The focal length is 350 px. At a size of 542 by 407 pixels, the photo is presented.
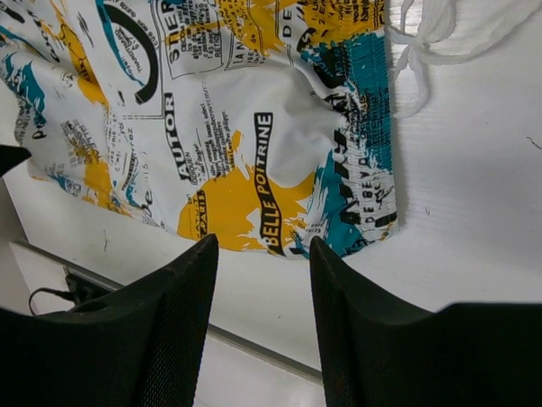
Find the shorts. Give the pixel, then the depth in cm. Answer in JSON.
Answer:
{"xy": [206, 119], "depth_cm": 25.6}

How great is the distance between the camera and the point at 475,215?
0.715 feet

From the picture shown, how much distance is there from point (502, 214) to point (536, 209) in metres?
0.017

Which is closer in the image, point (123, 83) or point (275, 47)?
point (275, 47)

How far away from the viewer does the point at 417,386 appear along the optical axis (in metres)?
0.043

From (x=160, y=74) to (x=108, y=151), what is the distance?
0.155m

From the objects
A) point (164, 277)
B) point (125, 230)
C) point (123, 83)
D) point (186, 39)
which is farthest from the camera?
point (125, 230)

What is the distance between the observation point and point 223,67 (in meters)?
0.239

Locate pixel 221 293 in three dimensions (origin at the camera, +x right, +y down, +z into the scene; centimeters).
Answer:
(-5.5, 10.0, 39.5)

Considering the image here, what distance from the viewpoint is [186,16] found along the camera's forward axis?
0.236m

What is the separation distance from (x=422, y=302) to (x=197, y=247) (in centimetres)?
20.2

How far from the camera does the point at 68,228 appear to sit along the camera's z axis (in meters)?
0.547

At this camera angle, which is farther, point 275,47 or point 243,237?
point 243,237

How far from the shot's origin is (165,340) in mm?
82

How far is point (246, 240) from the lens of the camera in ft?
0.907

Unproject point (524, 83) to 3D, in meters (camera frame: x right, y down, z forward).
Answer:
(0.133, -0.063, 0.179)

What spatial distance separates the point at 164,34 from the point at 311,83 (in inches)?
4.37

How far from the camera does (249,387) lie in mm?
428
